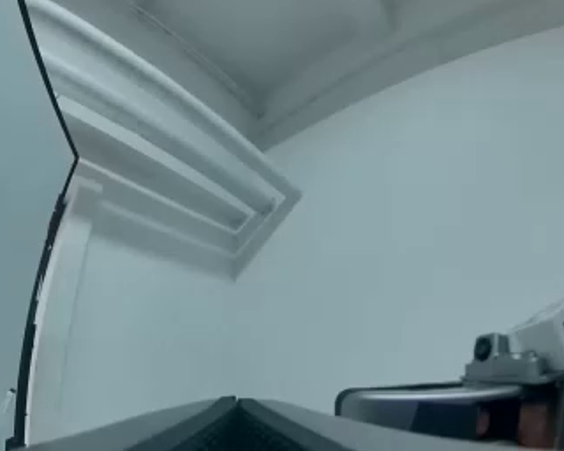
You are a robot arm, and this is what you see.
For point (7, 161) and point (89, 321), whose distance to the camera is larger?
point (89, 321)

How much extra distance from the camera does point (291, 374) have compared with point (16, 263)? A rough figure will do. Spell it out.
seven hundred four millimetres

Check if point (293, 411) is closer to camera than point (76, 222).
yes

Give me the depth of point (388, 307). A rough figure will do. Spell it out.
one thousand fifty-two millimetres

